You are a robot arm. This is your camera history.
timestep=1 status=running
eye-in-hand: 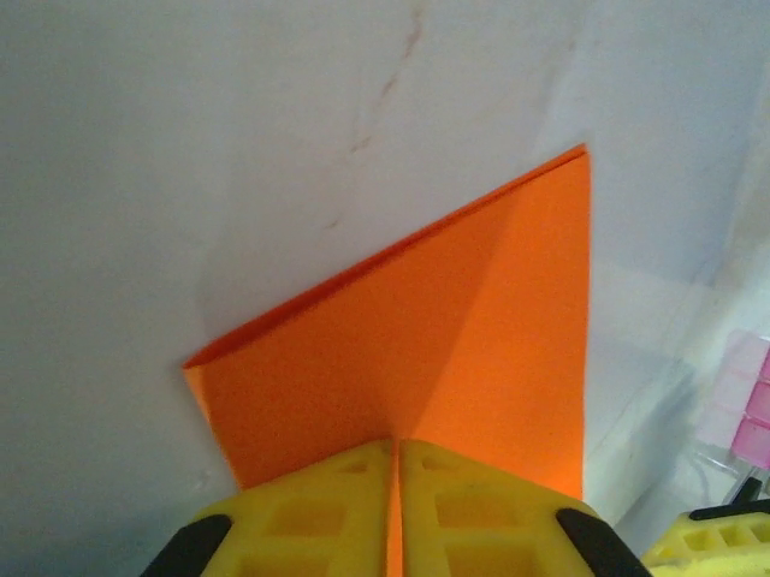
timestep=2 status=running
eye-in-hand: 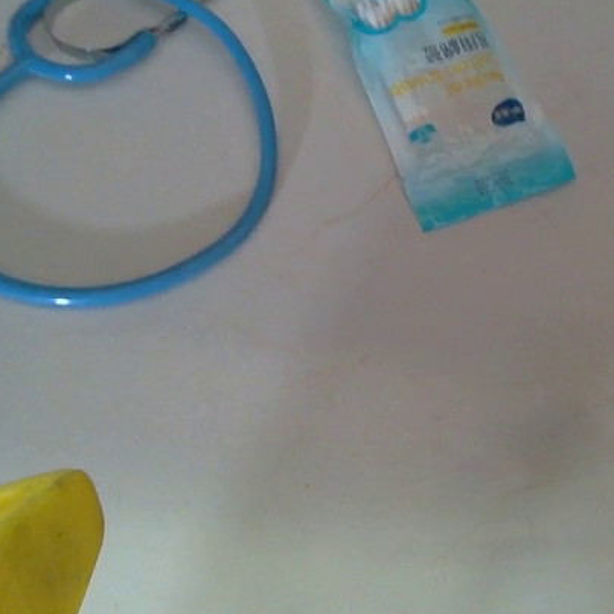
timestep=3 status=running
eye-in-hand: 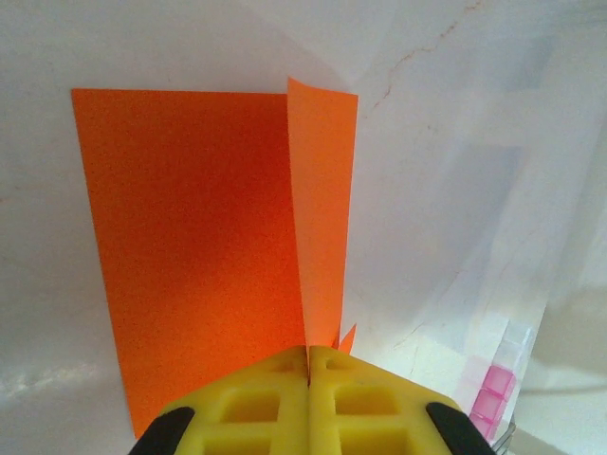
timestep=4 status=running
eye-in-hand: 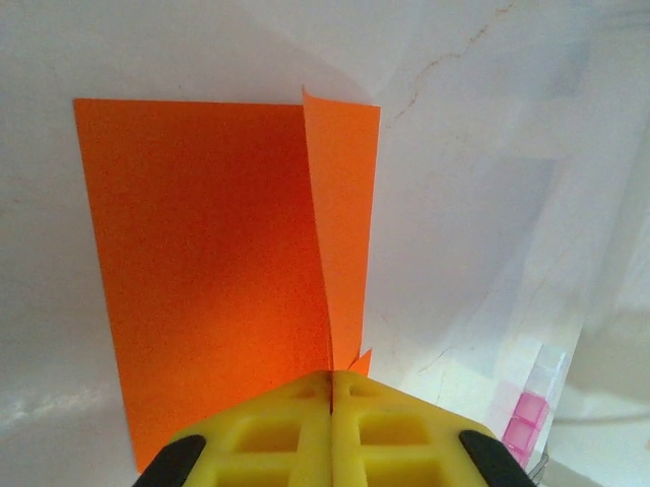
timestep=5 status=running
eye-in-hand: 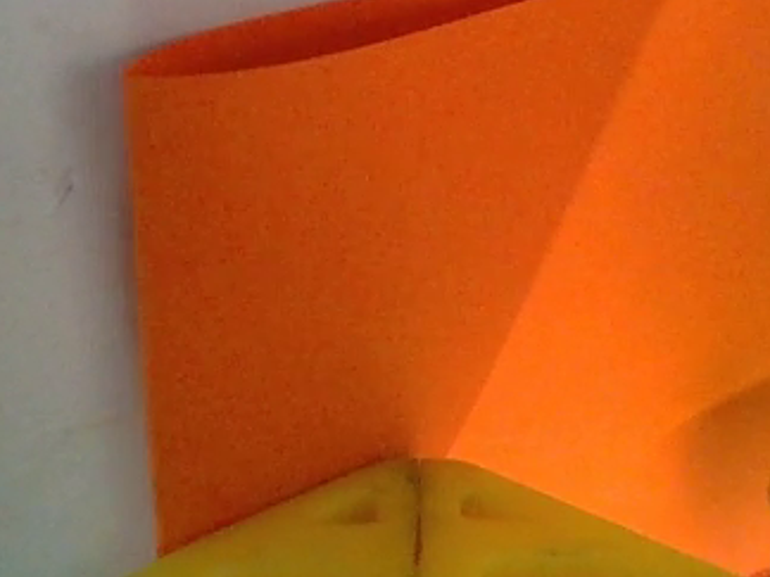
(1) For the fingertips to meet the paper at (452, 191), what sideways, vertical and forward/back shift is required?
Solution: 0.3 centimeters right, 3.4 centimeters up, 0.4 centimeters forward
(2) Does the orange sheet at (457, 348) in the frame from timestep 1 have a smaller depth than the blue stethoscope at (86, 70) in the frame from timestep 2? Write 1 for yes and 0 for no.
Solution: 1
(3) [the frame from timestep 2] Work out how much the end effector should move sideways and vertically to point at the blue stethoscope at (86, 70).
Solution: 15.6 centimeters left, 3.6 centimeters up
